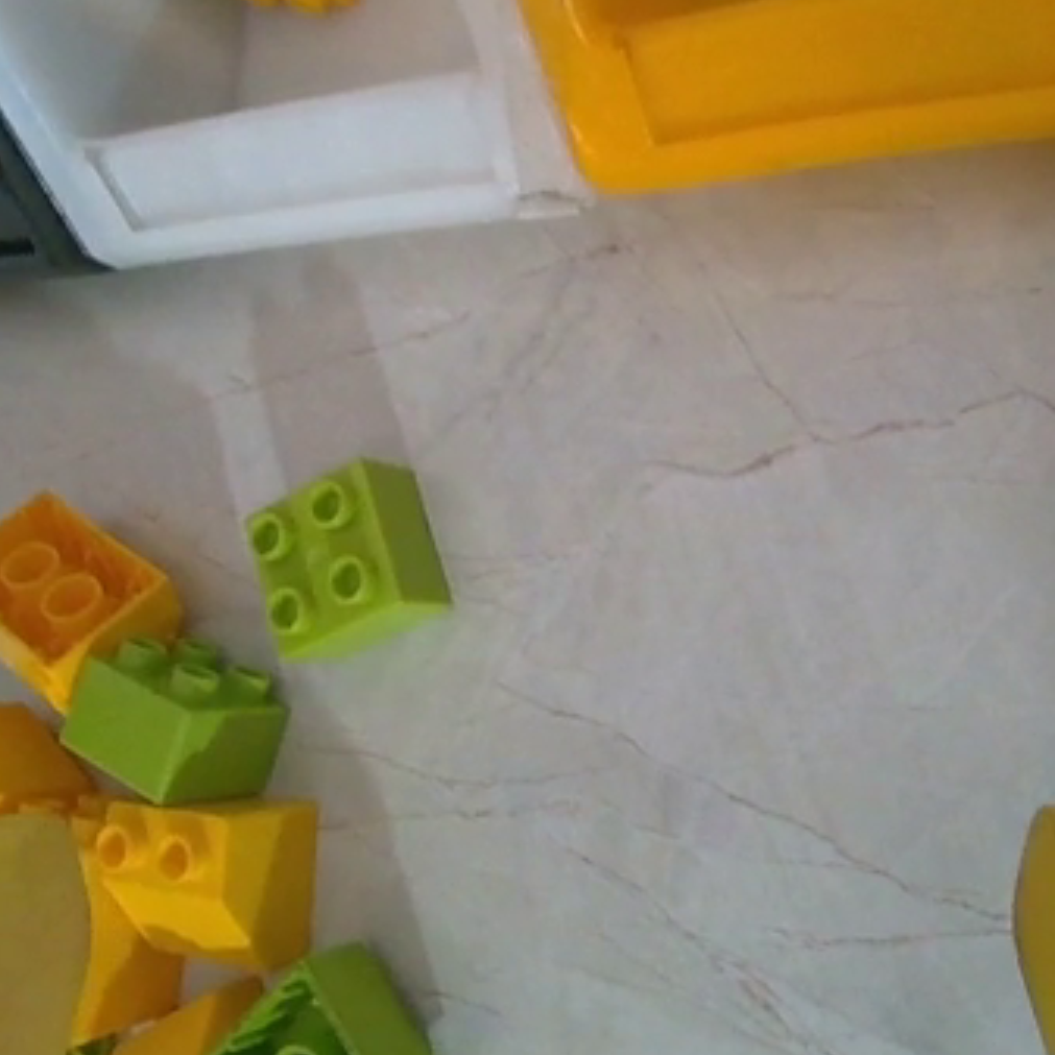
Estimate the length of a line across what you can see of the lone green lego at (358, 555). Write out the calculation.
Physical size: about 3.5 cm
Endpoints: (265, 586), (429, 532)
Size in the image = sqrt((429 - 265)^2 + (586 - 532)^2) = 173 px
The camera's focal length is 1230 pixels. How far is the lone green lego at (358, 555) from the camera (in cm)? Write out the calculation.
Distance from the camera = focal length * physical size / size in the image = 1230 * 3.5 / 173 = 24.9 cm
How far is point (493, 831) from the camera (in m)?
0.237
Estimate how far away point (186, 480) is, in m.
0.292
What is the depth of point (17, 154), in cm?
26.1
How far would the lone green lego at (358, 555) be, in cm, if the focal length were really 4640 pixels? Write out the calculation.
Distance from the camera = focal length * physical size / size in the image = 4640 * 3.5 / 173 = 93.9 cm
